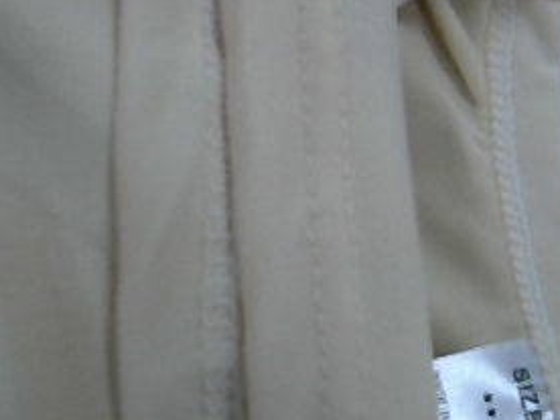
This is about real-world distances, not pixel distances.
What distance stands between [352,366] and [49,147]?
6.2 cm

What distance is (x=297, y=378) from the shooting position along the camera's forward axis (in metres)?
0.152

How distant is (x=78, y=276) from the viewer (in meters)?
0.157

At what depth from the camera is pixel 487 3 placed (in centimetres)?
18.2

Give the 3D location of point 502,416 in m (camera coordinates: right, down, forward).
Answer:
(0.039, 0.037, 0.163)

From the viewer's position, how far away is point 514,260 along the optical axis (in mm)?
170

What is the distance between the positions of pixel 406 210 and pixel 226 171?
0.103ft

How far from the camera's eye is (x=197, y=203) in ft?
0.521

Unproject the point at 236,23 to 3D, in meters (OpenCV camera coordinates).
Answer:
(-0.007, -0.032, 0.164)

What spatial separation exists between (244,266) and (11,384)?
41 millimetres

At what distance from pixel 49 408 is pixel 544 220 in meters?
0.093

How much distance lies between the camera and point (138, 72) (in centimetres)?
16.3

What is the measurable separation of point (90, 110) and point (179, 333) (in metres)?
0.041

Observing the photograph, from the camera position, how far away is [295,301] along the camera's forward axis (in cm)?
15.4

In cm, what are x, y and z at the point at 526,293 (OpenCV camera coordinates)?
(4.5, 1.5, 16.9)

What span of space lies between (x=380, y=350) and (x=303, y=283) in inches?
0.67

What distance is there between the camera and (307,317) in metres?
0.154

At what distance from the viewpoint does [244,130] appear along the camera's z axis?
160 millimetres
